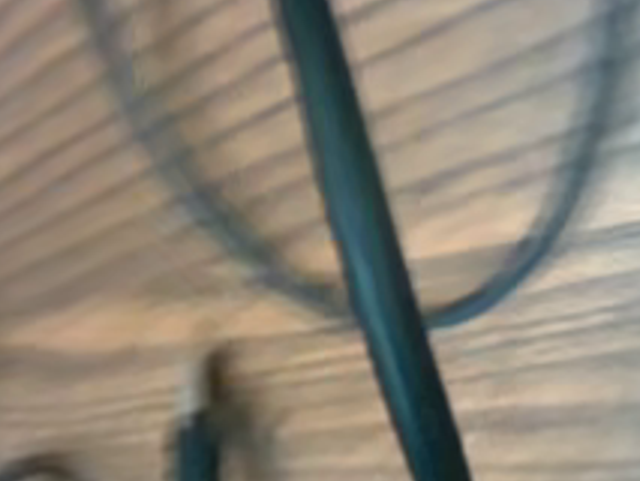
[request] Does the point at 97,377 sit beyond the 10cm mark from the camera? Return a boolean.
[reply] true
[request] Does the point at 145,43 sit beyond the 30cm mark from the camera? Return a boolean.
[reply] false
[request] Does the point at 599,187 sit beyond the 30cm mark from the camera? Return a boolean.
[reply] false
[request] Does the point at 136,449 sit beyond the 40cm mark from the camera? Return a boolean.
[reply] false
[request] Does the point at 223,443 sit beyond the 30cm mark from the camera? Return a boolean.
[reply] false
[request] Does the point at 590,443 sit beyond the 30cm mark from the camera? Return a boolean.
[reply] false
